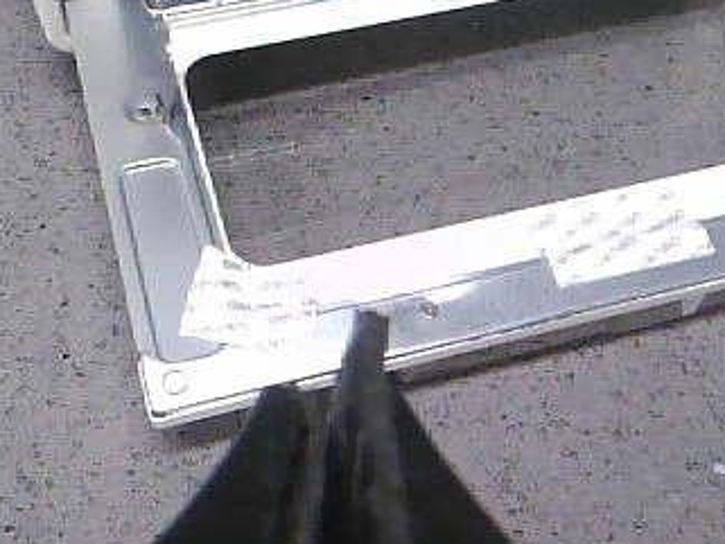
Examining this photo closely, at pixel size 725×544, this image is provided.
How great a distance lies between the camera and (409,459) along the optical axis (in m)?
0.103

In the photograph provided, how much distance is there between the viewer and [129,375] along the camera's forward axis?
1.117 ft

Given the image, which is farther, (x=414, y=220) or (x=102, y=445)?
(x=414, y=220)

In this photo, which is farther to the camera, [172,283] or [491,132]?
[491,132]

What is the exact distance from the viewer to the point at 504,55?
41.9 cm

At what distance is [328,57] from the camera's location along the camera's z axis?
41.7 cm

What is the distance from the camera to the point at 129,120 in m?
0.347

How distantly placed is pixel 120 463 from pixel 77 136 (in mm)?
129

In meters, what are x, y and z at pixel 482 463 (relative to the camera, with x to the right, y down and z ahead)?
(0.035, 0.056, 0.328)

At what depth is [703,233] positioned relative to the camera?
1.094ft

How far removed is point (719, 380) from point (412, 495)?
0.272 metres

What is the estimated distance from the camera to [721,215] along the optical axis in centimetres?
33.8

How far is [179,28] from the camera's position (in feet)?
1.214

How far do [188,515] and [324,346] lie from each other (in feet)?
0.708

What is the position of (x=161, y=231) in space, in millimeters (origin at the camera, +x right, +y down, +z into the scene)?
(-59, -12, 326)

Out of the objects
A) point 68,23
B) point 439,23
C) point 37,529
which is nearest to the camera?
point 37,529

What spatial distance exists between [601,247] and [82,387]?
16.2 centimetres

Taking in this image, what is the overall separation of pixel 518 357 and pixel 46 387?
0.476 feet

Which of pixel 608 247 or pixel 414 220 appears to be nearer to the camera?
pixel 608 247

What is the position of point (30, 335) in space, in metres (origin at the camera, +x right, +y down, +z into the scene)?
(-0.104, 0.020, 0.347)

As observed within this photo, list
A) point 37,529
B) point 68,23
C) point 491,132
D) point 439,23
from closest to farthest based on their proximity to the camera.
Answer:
point 37,529 < point 68,23 < point 491,132 < point 439,23

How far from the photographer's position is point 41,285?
14.07 inches

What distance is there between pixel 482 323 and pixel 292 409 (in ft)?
0.664
